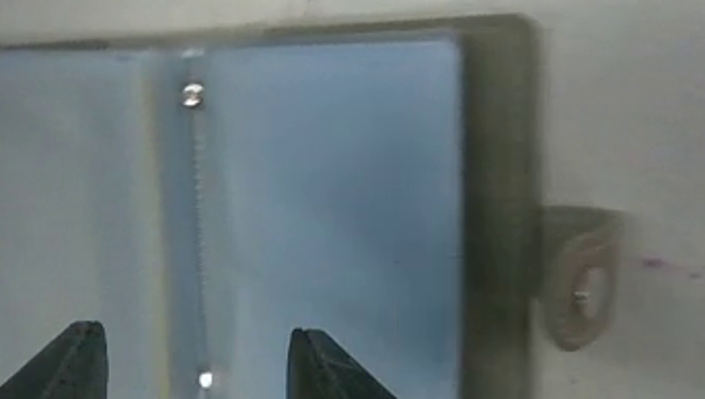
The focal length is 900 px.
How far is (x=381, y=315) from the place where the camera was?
20.0cm

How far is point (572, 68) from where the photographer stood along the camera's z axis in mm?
198

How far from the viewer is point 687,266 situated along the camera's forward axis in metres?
0.20

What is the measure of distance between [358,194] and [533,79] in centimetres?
4.5

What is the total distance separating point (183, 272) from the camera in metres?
0.23

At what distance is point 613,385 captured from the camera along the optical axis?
210 mm

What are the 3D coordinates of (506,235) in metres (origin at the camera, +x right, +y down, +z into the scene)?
(0.034, 0.008, 0.208)

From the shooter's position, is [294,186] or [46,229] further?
[46,229]

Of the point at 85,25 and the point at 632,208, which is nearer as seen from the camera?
the point at 632,208

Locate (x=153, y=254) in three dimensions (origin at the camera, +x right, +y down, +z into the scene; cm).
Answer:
(-5.3, 1.4, 23.0)

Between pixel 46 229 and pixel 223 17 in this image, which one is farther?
pixel 46 229

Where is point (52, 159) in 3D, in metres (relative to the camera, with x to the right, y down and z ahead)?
(-0.081, -0.011, 0.231)

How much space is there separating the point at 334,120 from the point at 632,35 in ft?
0.21

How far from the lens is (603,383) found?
8.27 inches

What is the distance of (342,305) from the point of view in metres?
0.20

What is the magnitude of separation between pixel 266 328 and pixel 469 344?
0.05 m

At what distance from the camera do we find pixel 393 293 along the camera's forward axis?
196 mm

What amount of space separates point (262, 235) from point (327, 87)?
0.04 metres

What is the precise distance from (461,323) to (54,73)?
121mm

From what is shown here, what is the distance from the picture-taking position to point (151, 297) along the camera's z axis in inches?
9.09

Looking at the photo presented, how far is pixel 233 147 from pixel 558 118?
0.07 m
